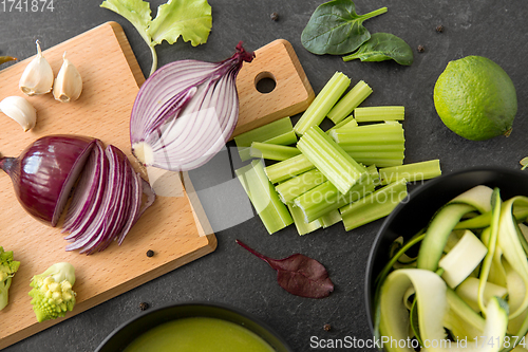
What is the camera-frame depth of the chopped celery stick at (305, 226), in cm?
61.0
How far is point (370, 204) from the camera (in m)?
0.607
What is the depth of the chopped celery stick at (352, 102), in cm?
62.0
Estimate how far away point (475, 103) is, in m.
0.580
